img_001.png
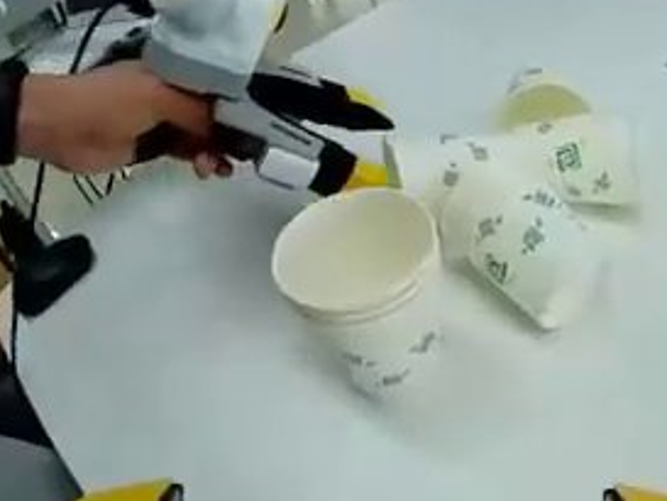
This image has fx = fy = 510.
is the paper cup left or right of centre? right
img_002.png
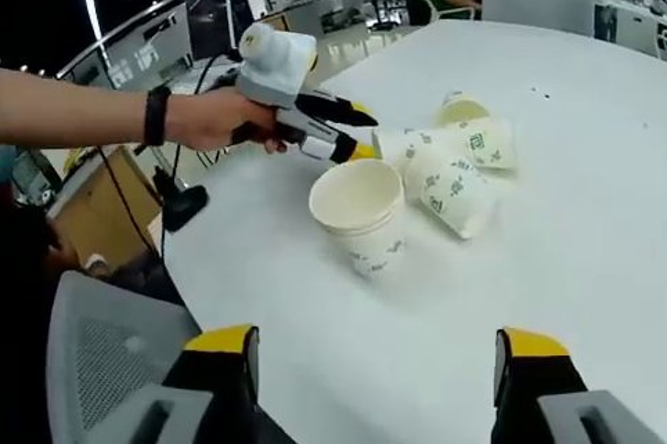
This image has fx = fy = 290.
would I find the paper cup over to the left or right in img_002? right
